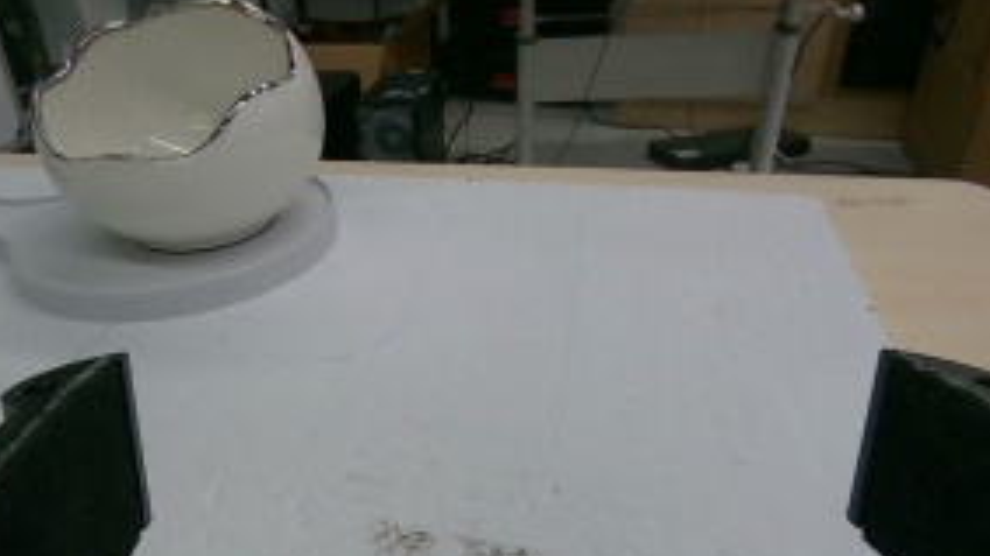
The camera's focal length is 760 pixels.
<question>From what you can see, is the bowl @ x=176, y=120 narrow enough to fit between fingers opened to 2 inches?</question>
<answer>no</answer>
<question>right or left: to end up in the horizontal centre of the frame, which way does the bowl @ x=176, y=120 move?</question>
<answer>right</answer>
